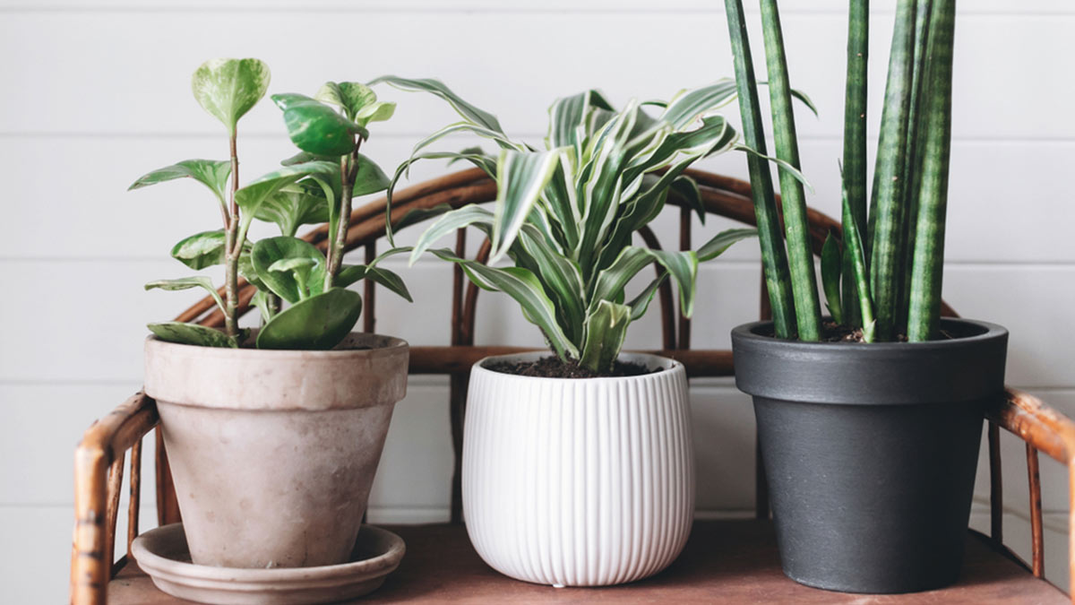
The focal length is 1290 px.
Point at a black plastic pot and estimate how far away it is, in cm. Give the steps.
Position in the image: (872, 451)
Edge pixels: (867, 591), (874, 343)
Size in the image = √((874 - 867)² + (591 - 343)²) = 248 px
Actual size ≈ 14.3 cm
Distance from the camera = focal length · actual size / size in the image = 1290 · 14.3 / 248 = 74.4 cm
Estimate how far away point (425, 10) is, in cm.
97.1
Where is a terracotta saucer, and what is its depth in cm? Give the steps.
Position in the image: (272, 582)
Edge pixels: (139, 564), (392, 571)
Size in the image = √((392 - 139)² + (571 - 564)²) = 253 px
Actual size ≈ 14.6 cm
Distance from the camera = focal length · actual size / size in the image = 1290 · 14.6 / 253 = 74.4 cm
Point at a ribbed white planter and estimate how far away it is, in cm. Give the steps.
Position in the image: (579, 474)
Edge pixels: (462, 476), (692, 471)
Size in the image = √((692 - 462)² + (476 - 471)²) = 230 px
Actual size ≈ 13.6 cm
Distance from the camera = focal length · actual size / size in the image = 1290 · 13.6 / 230 = 76.3 cm
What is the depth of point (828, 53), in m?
0.98
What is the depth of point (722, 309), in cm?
99.3
